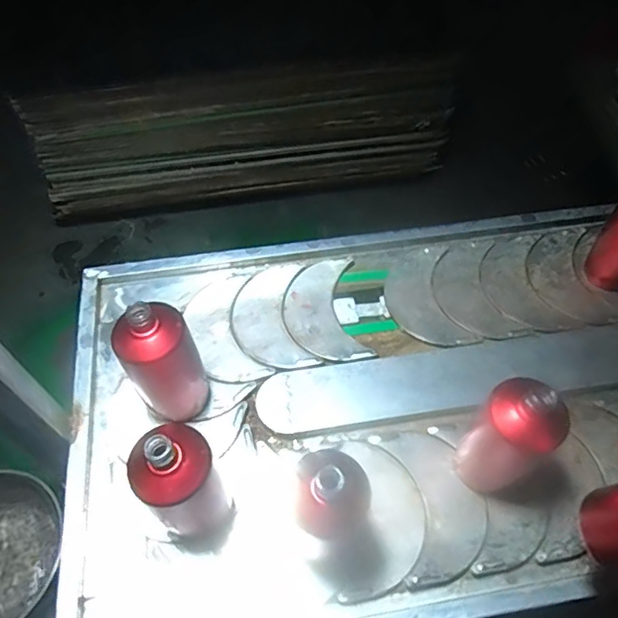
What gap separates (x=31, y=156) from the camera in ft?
4.87

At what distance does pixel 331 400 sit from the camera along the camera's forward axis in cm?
72.6

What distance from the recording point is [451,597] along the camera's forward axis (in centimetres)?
60.4

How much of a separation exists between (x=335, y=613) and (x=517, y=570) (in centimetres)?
21.3

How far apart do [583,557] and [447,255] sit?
0.45 m

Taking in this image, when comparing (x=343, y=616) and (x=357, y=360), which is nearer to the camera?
(x=343, y=616)

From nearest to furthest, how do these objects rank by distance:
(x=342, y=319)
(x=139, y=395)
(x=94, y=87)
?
(x=139, y=395) → (x=342, y=319) → (x=94, y=87)

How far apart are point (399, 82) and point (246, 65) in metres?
0.45

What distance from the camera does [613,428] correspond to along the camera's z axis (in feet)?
2.33

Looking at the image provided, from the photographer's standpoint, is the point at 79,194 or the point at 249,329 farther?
the point at 79,194

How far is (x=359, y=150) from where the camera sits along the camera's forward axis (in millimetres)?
1706

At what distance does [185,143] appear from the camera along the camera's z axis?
1.56 meters

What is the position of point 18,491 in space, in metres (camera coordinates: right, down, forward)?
(-0.638, 0.401, 1.220)

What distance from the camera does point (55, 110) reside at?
1.37 m

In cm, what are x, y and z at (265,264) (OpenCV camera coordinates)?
(-6.9, -7.0, 87.2)

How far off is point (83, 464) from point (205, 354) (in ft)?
0.68

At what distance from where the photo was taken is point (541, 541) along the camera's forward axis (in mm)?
635

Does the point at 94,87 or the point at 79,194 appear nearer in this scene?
the point at 94,87

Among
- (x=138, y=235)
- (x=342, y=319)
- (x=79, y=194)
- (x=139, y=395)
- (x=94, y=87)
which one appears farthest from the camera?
(x=138, y=235)

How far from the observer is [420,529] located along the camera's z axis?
639mm

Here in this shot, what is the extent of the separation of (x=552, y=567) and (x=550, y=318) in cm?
34.5

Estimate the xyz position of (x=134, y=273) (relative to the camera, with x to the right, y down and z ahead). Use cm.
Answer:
(-26.6, -5.5, 84.3)

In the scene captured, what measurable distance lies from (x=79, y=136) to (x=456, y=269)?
1.11m
